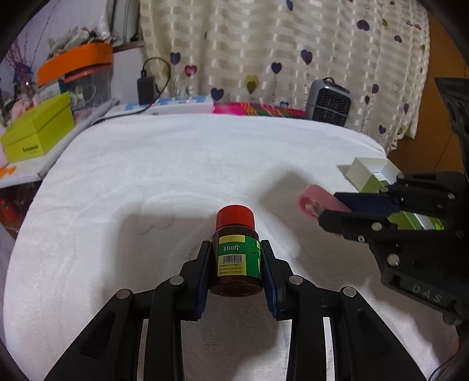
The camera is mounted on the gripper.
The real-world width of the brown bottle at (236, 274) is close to 0.026 m.
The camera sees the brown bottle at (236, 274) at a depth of 0.086 m.
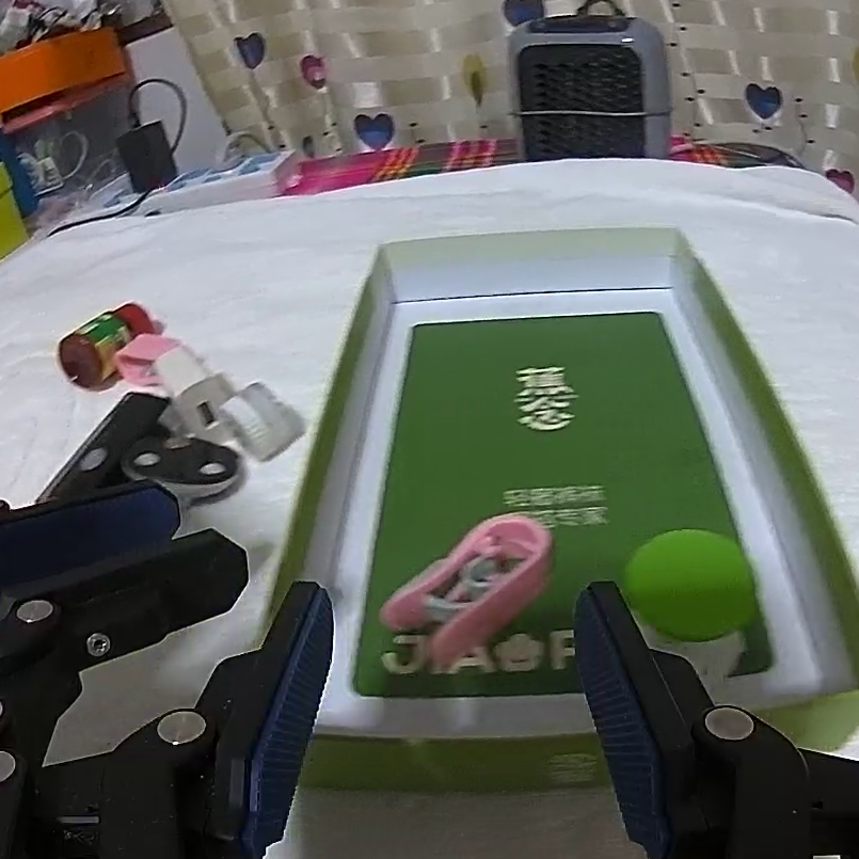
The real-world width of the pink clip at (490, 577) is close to 0.025 m.
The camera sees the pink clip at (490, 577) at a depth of 0.177 m.
